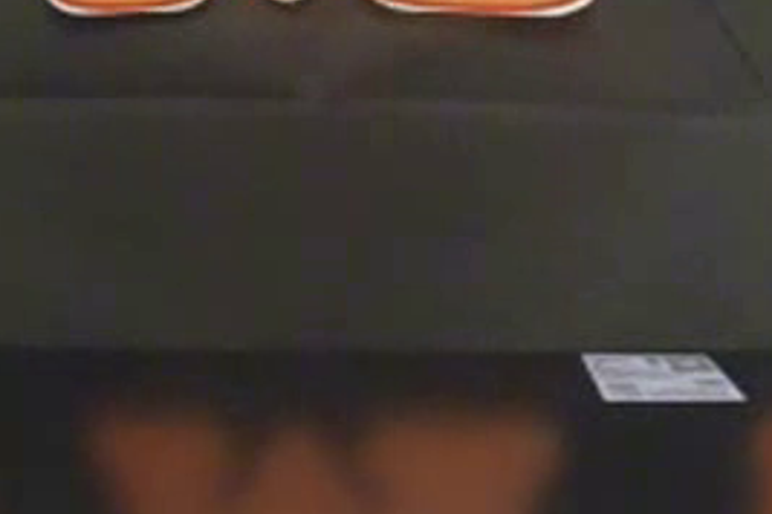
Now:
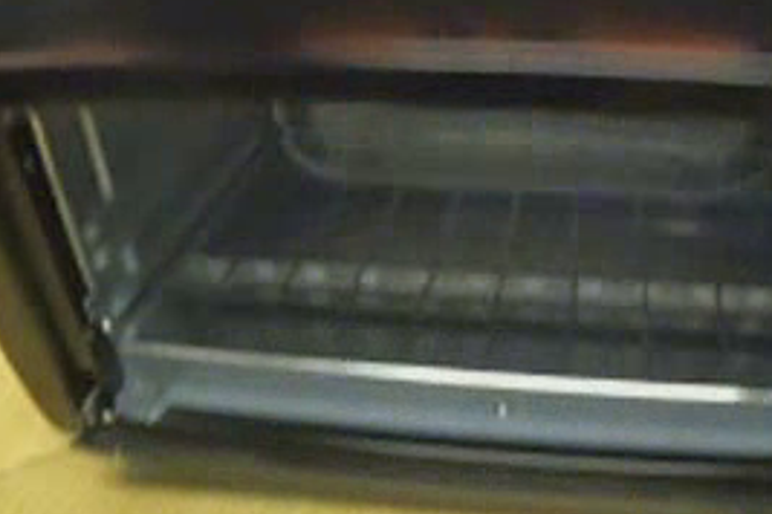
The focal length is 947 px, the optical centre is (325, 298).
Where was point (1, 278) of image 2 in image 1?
out of view
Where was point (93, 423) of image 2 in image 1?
out of view
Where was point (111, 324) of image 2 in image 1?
out of view
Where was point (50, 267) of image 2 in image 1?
out of view
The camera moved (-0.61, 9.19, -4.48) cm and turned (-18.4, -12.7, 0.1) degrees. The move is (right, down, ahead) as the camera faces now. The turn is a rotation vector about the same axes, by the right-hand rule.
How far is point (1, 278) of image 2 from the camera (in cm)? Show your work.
Match in image 1: out of view, so can't triangulate
Estimated depth ≈ 32.5 cm
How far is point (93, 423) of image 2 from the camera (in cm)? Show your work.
Match in image 1: out of view, so can't triangulate
Estimated depth ≈ 38.1 cm
